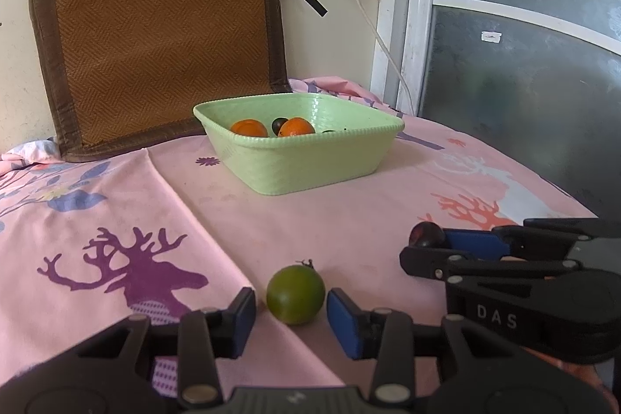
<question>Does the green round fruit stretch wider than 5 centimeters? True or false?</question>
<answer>False.</answer>
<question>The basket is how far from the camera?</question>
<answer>23.0 centimeters.</answer>
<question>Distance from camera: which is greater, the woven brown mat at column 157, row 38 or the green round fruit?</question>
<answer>The woven brown mat.</answer>
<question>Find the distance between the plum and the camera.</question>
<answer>19.6 centimeters.</answer>
